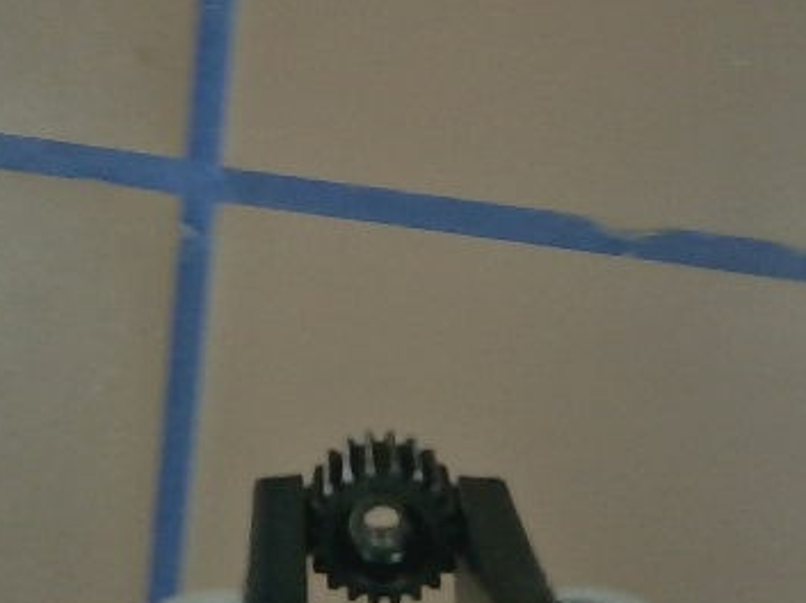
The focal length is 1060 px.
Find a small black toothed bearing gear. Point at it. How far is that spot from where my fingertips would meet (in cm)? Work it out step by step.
Where the fingertips would meet: at (379, 544), depth: about 16.0 cm
Small black toothed bearing gear: at (384, 528), depth: about 14.0 cm
Ahead = object depth - fingertip depth = 14.0 - 16.0 = -2.0 cm
Right of the fingertips: about -0.1 cm
Down from the fingertips: about -0.9 cm
Straight-line distance = sqrt(ahead^2 + right^2 + down^2) = sqrt((-2.0)^2 + (-0.1)^2 + (-0.9)^2) = 2.2 cm
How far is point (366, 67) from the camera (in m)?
0.28
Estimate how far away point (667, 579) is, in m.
0.30
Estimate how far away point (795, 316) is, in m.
0.29
